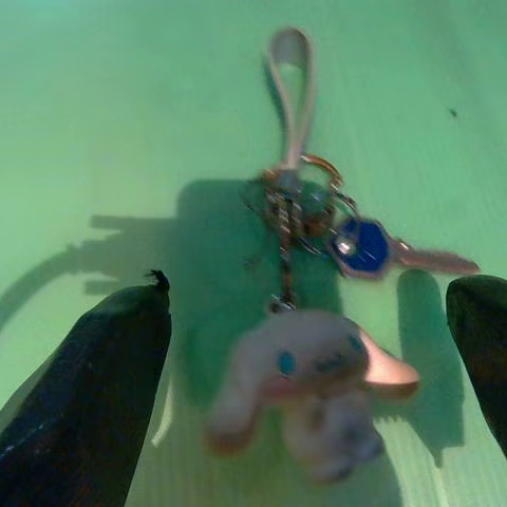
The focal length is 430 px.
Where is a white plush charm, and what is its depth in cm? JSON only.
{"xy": [307, 363], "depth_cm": 9.6}
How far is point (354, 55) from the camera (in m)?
0.154
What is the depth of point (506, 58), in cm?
16.4
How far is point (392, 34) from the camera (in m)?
0.161
